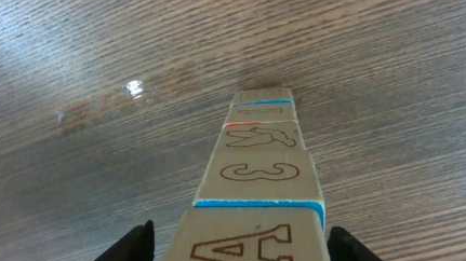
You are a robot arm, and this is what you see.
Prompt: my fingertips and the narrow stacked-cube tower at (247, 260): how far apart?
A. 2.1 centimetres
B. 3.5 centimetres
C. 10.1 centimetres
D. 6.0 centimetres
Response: B

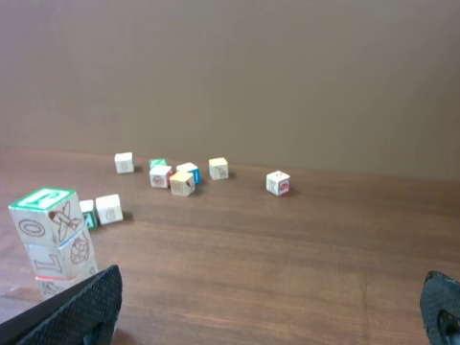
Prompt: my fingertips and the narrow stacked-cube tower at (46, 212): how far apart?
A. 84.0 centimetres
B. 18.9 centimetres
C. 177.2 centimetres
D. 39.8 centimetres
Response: B

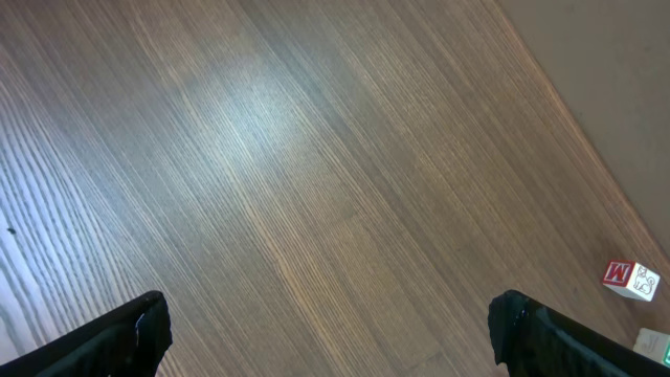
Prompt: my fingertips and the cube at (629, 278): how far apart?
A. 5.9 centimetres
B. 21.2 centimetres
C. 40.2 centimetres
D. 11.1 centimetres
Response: C

